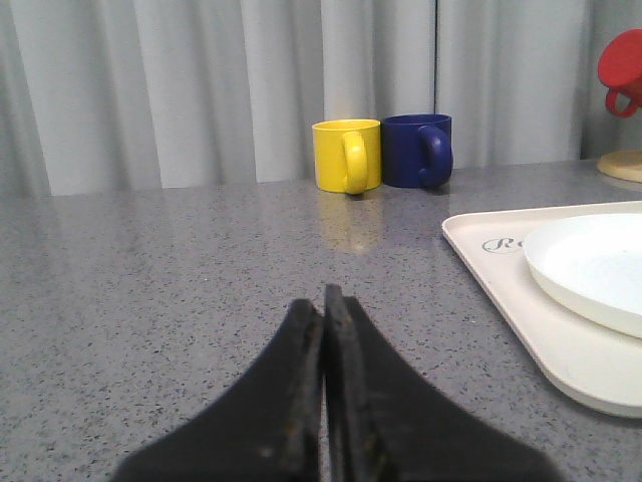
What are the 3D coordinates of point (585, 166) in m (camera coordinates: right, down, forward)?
(0.350, -0.070, 0.659)

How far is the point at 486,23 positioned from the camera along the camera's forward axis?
64.3 cm

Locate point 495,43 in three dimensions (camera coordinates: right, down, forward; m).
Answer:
(0.229, -0.231, 0.655)

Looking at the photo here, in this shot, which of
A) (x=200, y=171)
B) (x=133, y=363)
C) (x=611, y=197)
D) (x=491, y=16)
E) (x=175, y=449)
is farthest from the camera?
(x=200, y=171)

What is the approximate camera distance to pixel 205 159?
0.70 m

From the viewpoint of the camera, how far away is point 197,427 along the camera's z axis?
2.60 inches

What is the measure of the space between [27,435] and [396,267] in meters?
0.26

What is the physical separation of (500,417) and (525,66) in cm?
55.2

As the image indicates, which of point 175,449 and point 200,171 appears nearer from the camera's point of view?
point 175,449

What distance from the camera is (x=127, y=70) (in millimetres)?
688

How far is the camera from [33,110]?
67.7 cm

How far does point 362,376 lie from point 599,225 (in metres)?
0.40

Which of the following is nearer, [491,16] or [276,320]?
[276,320]

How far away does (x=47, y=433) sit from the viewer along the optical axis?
9.60 inches

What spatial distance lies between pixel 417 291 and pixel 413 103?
383 mm

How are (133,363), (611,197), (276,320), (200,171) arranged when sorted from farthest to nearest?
(200,171)
(611,197)
(276,320)
(133,363)

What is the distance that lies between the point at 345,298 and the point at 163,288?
307 mm

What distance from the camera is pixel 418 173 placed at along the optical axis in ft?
1.98

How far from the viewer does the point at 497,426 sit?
8.92 inches

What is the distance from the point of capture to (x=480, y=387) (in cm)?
25.3

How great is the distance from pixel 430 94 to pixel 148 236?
40.8 cm

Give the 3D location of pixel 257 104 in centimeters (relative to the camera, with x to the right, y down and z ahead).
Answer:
(-8.8, -15.5, 67.2)
